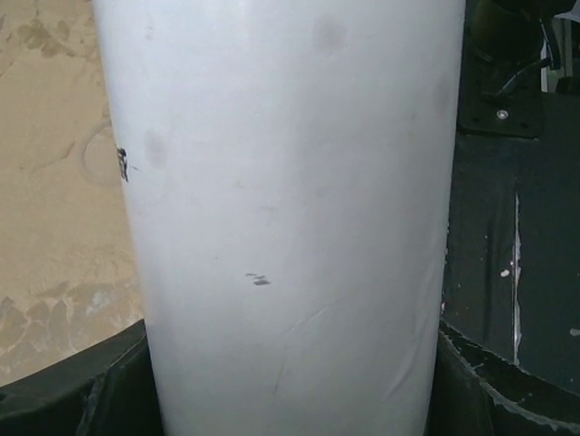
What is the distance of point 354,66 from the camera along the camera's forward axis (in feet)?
0.21

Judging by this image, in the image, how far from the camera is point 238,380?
0.08m

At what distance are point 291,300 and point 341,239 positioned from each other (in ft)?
0.04

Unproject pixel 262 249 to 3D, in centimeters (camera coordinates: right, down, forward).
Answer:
(-0.4, 0.5, 6.9)

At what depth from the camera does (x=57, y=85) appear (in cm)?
45.7

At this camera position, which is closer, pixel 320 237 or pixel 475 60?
pixel 320 237

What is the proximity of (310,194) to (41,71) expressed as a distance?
48.3 cm

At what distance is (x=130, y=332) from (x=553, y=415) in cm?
8.9

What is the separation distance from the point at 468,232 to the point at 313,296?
0.32m

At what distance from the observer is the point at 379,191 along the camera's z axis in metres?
0.07

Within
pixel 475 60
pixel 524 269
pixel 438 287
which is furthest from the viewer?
pixel 475 60

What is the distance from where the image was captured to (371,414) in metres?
0.08

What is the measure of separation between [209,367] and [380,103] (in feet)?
0.16

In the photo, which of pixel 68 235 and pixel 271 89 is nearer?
pixel 271 89

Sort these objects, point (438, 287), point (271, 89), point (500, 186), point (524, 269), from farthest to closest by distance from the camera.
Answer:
point (500, 186) > point (524, 269) > point (438, 287) > point (271, 89)

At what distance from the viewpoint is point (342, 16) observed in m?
0.06

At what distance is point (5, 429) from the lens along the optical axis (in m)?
0.06

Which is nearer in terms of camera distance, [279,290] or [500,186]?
[279,290]

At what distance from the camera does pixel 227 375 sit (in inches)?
3.06

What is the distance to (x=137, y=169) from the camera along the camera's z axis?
0.07 metres

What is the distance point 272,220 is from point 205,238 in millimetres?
11

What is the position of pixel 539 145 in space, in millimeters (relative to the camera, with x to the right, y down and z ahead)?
(208, -61, 380)

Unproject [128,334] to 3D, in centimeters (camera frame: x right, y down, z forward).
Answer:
(-3.7, 2.7, 11.1)
